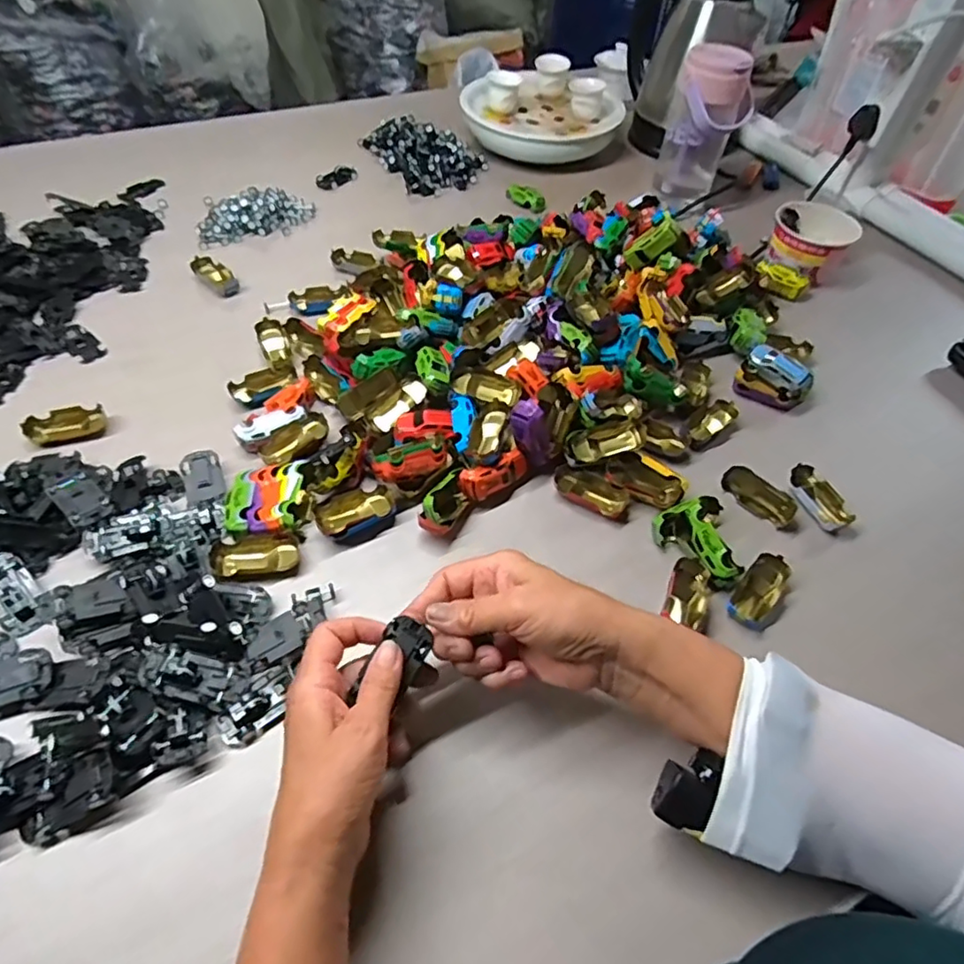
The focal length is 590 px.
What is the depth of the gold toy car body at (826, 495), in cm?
51.7
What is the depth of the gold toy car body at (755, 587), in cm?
46.2
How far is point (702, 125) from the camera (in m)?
0.728
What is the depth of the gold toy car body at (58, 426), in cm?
53.2
